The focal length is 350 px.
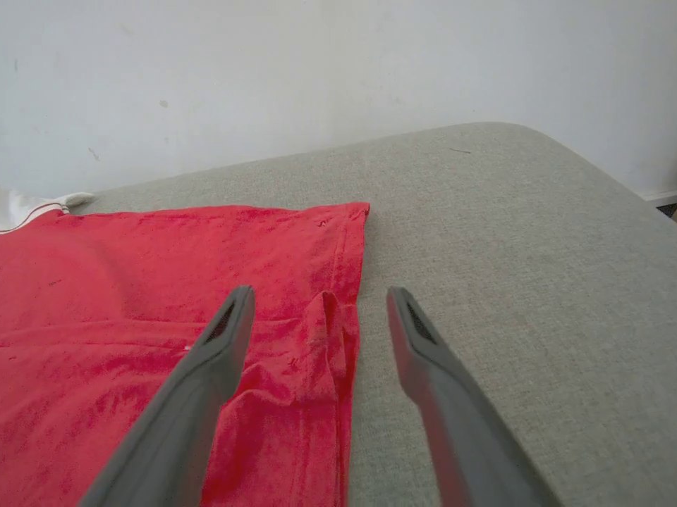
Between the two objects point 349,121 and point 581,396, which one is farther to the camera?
point 349,121

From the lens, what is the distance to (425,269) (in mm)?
225

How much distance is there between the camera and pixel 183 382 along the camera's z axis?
0.069m

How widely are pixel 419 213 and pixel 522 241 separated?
0.238 ft

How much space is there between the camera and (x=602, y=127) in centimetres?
58.4

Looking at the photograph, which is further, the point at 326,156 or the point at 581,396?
the point at 326,156

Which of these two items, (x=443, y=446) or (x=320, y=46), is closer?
(x=443, y=446)

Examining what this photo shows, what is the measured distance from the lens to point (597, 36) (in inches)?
19.10

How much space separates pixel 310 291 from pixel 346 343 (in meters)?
0.039

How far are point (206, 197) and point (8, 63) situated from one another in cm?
33.3

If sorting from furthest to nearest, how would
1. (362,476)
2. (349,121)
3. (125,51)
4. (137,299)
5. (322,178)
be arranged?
(349,121)
(125,51)
(322,178)
(137,299)
(362,476)

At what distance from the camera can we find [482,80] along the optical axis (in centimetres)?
49.9

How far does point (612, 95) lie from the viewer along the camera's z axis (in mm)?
548

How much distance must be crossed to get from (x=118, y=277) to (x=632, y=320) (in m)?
0.312

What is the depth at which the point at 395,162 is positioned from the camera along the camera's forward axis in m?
0.340

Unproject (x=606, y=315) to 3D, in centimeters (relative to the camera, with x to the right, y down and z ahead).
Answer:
(14.8, 3.4, 19.5)

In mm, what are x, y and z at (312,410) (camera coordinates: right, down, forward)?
(-12, 70, 154)

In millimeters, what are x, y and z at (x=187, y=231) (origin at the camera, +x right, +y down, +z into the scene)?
(-117, -17, 262)

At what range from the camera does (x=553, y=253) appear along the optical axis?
232 millimetres

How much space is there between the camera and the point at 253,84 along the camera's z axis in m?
0.450

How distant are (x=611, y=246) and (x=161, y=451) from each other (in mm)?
279

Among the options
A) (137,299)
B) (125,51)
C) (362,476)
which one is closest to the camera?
(362,476)

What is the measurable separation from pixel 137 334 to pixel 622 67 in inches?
28.00
